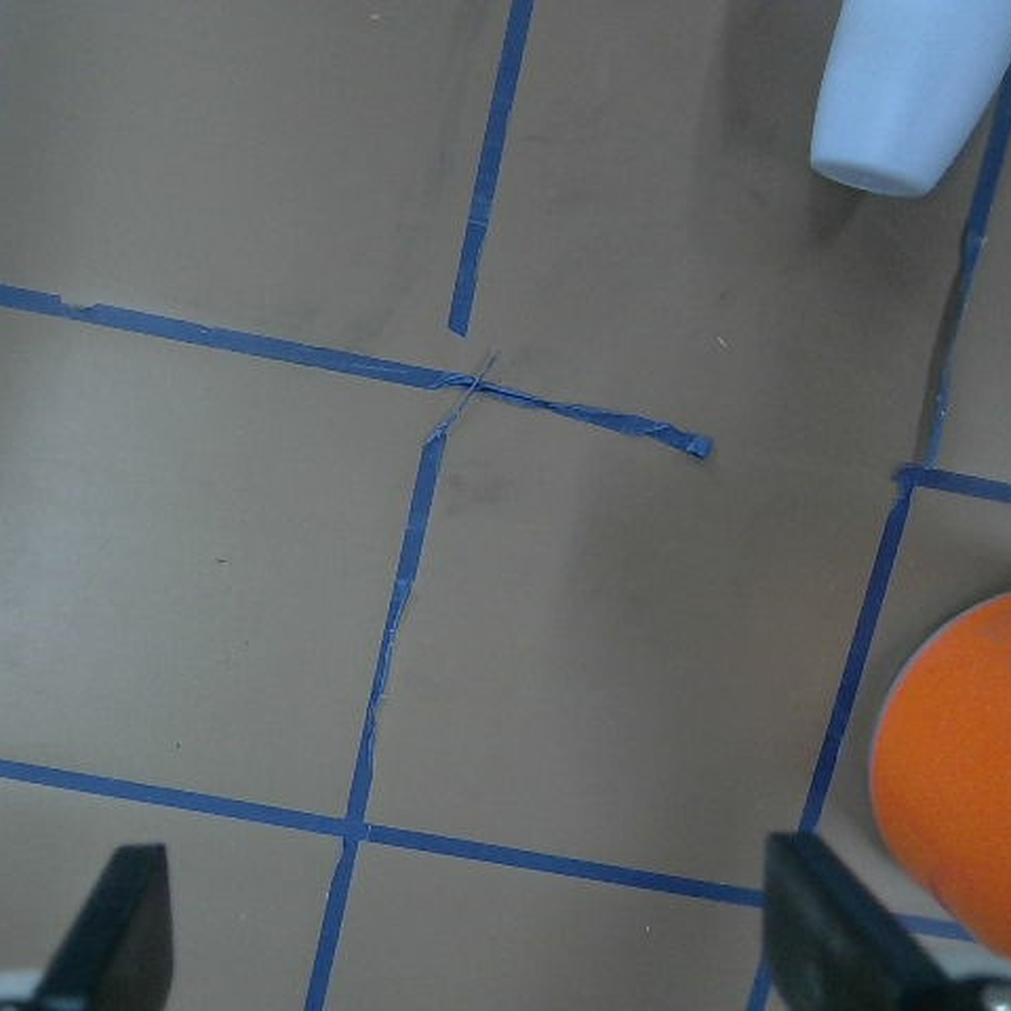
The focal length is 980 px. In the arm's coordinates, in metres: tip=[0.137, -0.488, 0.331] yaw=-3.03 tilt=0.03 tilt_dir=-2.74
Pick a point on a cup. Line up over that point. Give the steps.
Cup: at (910, 95)
Going straight down, the gripper lands at: (397, 560)
Gap right in the image ≈ 0.220 m
Gap up in the image ≈ 0.202 m
Image right, in the arm's axes = (cos(yaw), sin(yaw)) = (cos(-3.03), sin(-3.03)) = (-0.994, -0.111)
Image up, in the arm's axes = (-sin(yaw), cos(yaw)) = (0.111, -0.994)
Move = gap right × image right + gap up × image up = 0.220 × (-0.994, -0.111) + 0.202 × (0.111, -0.994) = (-0.196, -0.225) m
Goal = tip + move = (0.137, -0.488) + (-0.196, -0.225) = (-0.059, -0.713) m
Distance to move = √((-0.196)² + (-0.225)²) = 0.298 m
Lined up already (within 0.02 m)? 0.298 ≥ 0.02, so no
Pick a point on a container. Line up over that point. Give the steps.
Container: at (974, 759)
Going straight down, the gripper lands at: (397, 560)
Gap right in the image ≈ 0.246 m
Gap up in the image ≈ -0.082 m
Image right, in the arm's axes = (cos(yaw), sin(yaw)) = (cos(-3.03), sin(-3.03)) = (-0.994, -0.111)
Image up, in the arm's axes = (-sin(yaw), cos(yaw)) = (0.111, -0.994)
Move = gap right × image right + gap up × image up = 0.246 × (-0.994, -0.111) + (-0.082) × (0.111, -0.994) = (-0.254, 0.054) m
Goal = tip + move = (0.137, -0.488) + (-0.254, 0.054) = (-0.117, -0.434) m
Distance to move = √((-0.254)² + 0.054²) = 0.260 m
Lined up already (within 0.02 m)? 0.260 ≥ 0.02, so no
